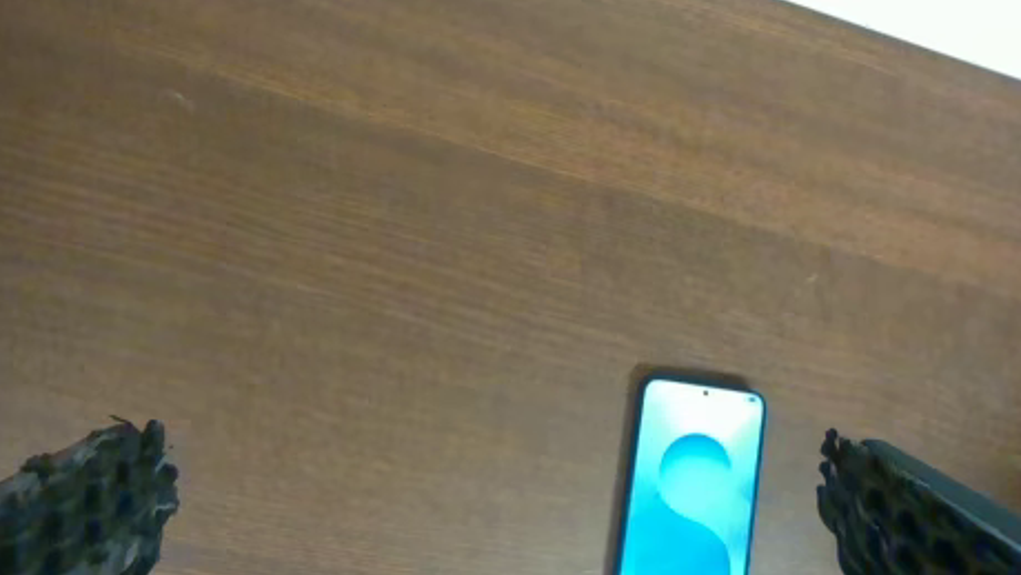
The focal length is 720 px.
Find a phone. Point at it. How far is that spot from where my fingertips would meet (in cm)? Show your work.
Where the fingertips would meet: at (505, 472), depth ~ 9.5 cm
Phone: at (700, 418), depth ~ 41.1 cm
Ahead = object depth - fingertip depth = 41.1 - 9.5 = 31.6 cm
Right of the fingertips ~ 10.8 cm
Down from the fingertips ~ 8.1 cm
Total distance = sqrt(ahead**2 + right**2 + down**2) = sqrt(31.6**2 + 10.8**2 + 8.1**2) = 34.4 cm
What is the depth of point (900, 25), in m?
0.465
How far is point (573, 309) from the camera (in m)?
0.414
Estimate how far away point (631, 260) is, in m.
0.425
